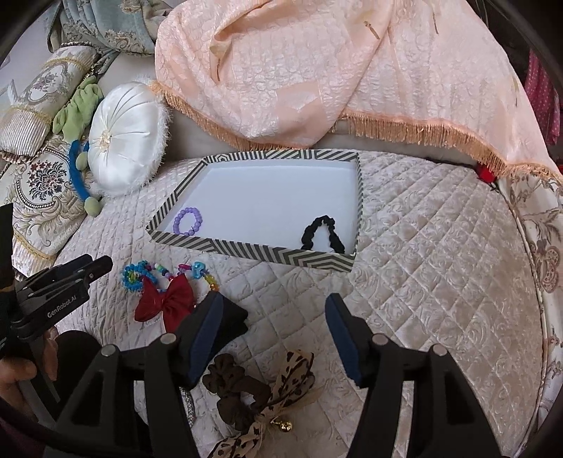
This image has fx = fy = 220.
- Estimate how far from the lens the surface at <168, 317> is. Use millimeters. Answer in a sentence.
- The range from the camera to the surface at <168, 317> is 231 millimeters.
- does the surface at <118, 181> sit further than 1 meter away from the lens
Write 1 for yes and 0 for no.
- 0
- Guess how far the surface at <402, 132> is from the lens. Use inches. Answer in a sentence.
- From the viewpoint of this photo, the surface at <402, 132> is 13 inches away.
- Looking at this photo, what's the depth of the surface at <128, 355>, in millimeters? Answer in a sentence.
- Measured from the camera, the surface at <128, 355> is 64 millimeters away.
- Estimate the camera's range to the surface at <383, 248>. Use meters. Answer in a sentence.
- Relative to the camera, the surface at <383, 248> sits at a depth of 0.25 meters.
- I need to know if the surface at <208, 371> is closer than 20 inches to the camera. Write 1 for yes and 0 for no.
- 1
